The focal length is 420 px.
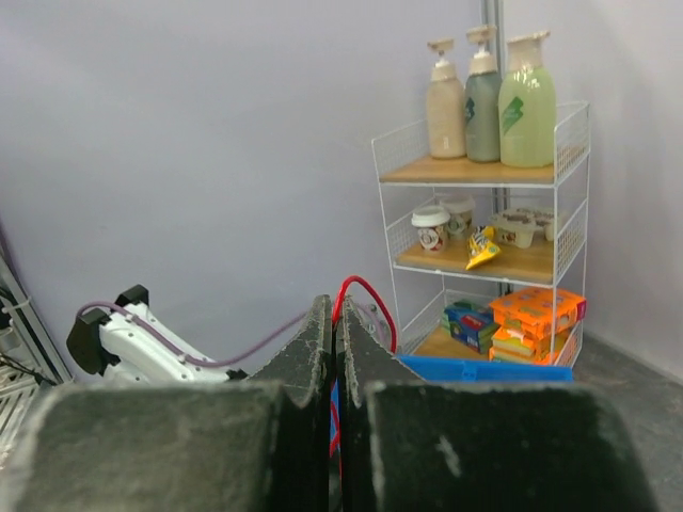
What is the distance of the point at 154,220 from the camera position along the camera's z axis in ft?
2.472

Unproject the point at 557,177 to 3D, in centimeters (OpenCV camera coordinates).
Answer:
(30.0, -10.9, 57.0)

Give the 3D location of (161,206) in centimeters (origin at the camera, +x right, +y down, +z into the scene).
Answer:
(-32.2, -9.1, 75.1)

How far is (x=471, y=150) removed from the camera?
71.4 cm

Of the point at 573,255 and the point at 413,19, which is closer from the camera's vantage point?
the point at 573,255

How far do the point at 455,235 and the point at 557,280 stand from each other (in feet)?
0.748

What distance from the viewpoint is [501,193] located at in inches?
37.32

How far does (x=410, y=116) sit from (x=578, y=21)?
13.02 inches

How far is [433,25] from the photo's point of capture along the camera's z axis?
32.77 inches

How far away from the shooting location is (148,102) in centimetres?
69.2

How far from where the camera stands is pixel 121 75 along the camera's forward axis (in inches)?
26.18

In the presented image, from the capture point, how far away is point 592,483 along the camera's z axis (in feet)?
0.096

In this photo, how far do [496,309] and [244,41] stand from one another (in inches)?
25.95

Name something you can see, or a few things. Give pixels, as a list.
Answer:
- red cable (381, 306)

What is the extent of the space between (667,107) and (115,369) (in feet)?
2.929

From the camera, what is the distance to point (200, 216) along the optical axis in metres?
0.782

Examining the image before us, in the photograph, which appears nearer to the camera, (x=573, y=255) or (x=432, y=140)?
(x=573, y=255)

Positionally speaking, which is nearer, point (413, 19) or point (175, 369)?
point (175, 369)
